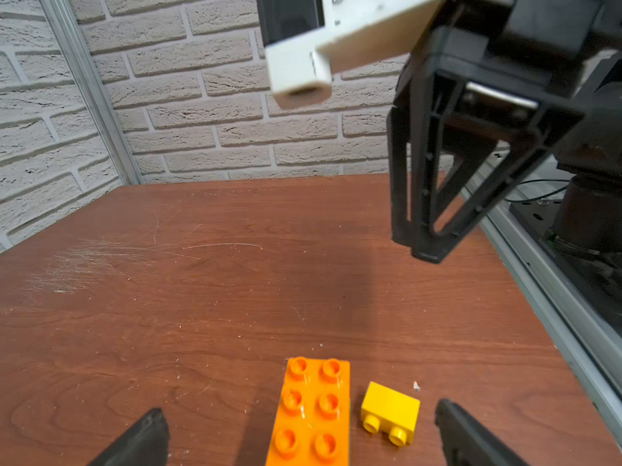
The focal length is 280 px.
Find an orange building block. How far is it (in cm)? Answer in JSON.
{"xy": [308, 453], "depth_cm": 11.0}
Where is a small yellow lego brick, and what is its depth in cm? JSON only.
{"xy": [391, 410], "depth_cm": 16.9}
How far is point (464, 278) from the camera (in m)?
0.275
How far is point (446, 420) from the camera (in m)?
0.089
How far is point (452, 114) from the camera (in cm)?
10.9
